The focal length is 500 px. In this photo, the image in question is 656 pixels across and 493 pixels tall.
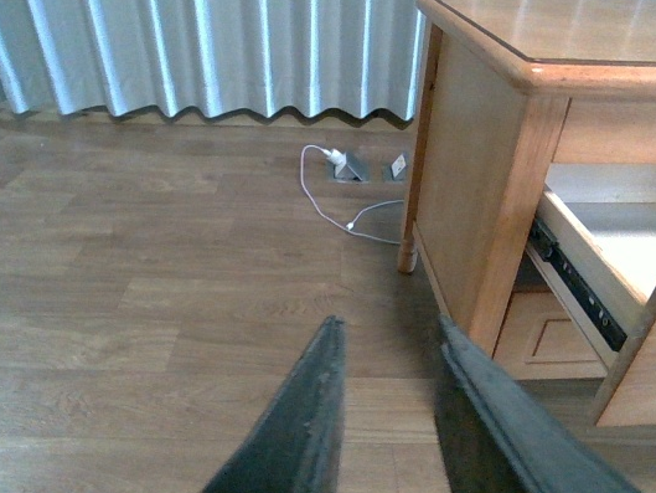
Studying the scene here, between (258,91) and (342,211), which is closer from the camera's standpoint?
(342,211)

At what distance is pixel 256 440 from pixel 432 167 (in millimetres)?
730

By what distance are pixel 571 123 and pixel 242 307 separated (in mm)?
642

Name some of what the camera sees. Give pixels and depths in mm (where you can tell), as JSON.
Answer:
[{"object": "white cable", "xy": [350, 226]}, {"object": "wood floor", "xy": [124, 304], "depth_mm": 904}, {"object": "curtain", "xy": [185, 21], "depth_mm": 1431}]

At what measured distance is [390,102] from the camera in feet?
5.271

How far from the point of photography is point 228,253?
1038mm

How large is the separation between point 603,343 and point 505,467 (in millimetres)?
375

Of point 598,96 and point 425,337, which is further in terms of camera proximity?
point 425,337

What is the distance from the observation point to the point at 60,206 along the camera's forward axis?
1.174 metres

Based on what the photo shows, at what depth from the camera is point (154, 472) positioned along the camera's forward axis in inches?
25.27

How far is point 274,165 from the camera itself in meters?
1.381

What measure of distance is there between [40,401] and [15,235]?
1.641ft

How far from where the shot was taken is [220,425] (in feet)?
2.307

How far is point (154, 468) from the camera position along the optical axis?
64.5cm

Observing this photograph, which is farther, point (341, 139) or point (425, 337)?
point (341, 139)

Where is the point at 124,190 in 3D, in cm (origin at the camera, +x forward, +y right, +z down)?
(124.4, -51.2, -14.1)

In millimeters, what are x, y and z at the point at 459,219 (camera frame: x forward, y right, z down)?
(615, 164, -34)

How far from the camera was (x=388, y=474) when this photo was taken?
2.106ft
